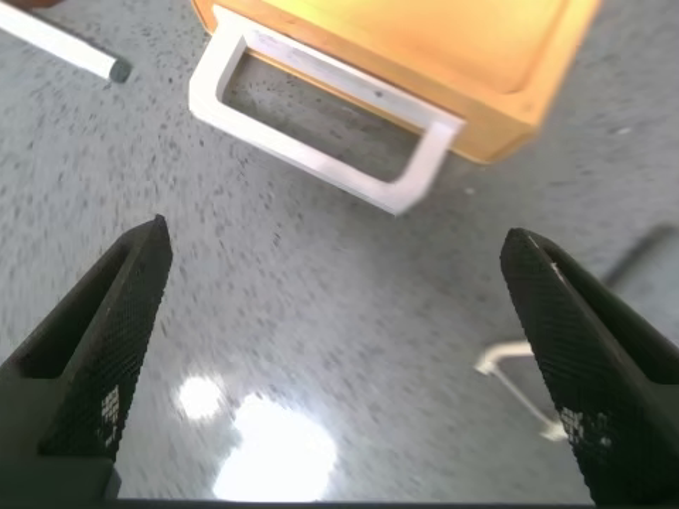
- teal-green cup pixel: no teal-green cup in this image
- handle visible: yes
